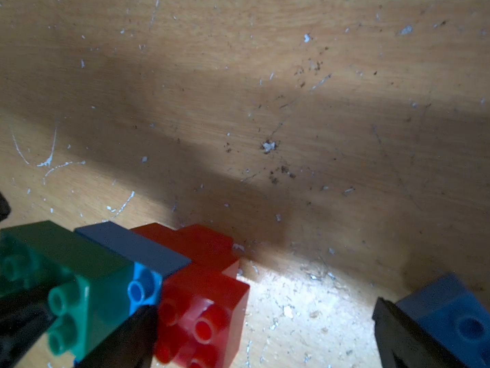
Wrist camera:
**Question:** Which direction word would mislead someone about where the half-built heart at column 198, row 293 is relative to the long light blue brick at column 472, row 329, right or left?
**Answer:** right

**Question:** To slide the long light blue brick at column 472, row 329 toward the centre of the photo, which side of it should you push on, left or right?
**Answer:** right

